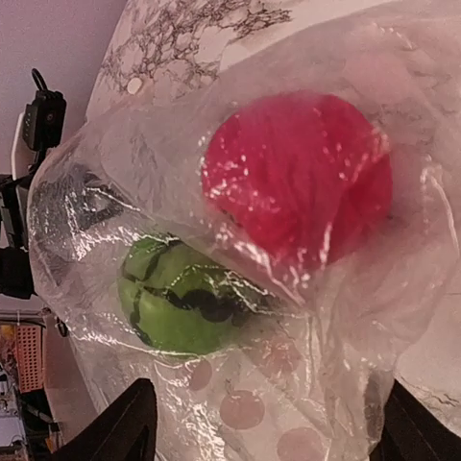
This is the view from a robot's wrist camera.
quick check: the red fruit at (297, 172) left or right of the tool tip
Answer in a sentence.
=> The red fruit at (297, 172) is positioned to the gripper's right.
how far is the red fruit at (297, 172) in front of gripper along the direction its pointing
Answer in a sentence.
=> Projected onto the approach axis, the distance from the fingertips to the red fruit at (297, 172) comes to 5.3cm.
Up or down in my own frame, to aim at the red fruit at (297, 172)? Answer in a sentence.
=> To be aimed dead at the red fruit at (297, 172), I should move in my camera view up.
